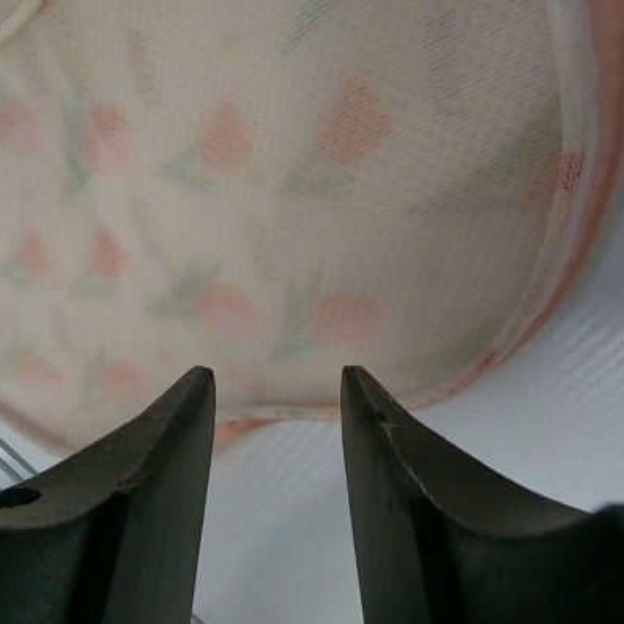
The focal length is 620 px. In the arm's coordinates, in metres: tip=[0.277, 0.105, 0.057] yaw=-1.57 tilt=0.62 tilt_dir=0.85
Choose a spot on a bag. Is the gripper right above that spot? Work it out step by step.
Bag: at (260, 148)
Where the gripper would land: (344, 307)
Gap right in the picture ≈ -0.027 m
Gap up in the picture ≈ 0.044 m
Picture right, in the arm's axes = (cos(yaw), sin(yaw)) = (cos(-1.57), sin(-1.57)) = (0.001, -1.000)
Picture up, in the arm's axes = (-sin(yaw), cos(yaw)) = (1.000, 0.001)
Move = gap right * picture right + gap up * picture up = -0.027 * (0.001, -1.000) + 0.044 * (1.000, 0.001) = (0.044, 0.027) m
Goal = tip + move = (0.277, 0.105) + (0.044, 0.027) = (0.321, 0.132) m
Length of the move = sqrt(0.044^2 + 0.027^2) = 0.052 m
Lined up (within 0.02 m)? 0.052 >= 0.02, so no
